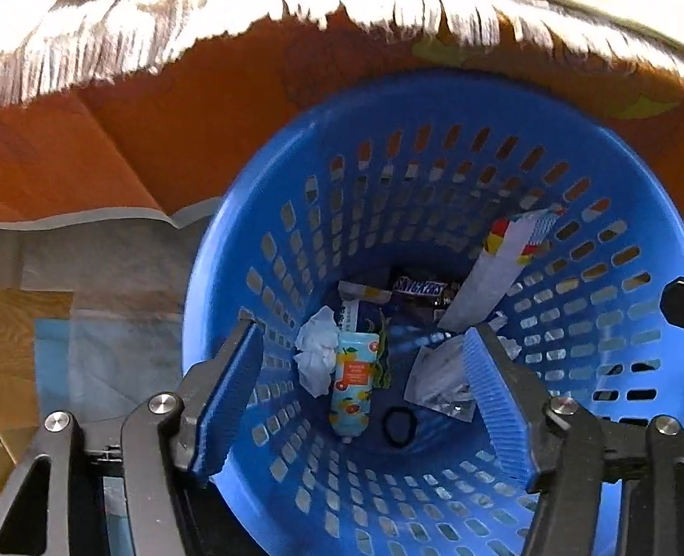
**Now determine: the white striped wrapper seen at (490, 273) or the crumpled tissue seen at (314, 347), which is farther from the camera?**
the crumpled tissue

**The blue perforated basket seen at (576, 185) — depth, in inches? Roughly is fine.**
7 inches

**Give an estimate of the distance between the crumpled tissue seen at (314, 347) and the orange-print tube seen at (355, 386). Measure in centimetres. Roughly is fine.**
5 centimetres

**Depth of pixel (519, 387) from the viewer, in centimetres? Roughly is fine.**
8 centimetres

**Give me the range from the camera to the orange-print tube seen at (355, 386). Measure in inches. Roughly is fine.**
13 inches

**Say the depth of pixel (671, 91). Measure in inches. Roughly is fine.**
5 inches

